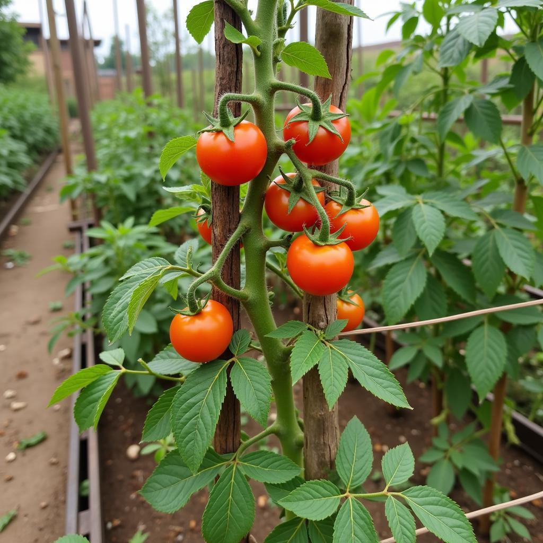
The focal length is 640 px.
The distance separating the point at (229, 192) and the ripe tomato at (232, 154) is roughly 2.9 inches.
The picture puts the tomato calyx at (319, 119) at a depth of 21.0 inches.
From the viewpoint of this photo, the cluster of tomatoes is 22.1 inches away.
Measured from the camera, the serrated leaf at (199, 411) is 21.7 inches away.
The camera is separated from the ripe tomato at (232, 154) by 20.4 inches.
In this image, the depth of the point at (230, 176) is roughly 20.9 inches.
